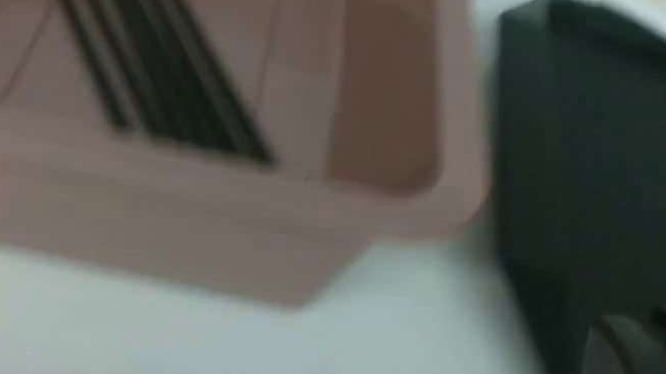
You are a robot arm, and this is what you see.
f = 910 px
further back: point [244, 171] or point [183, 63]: point [183, 63]
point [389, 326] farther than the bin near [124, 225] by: 60 mm
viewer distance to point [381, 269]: 351 mm
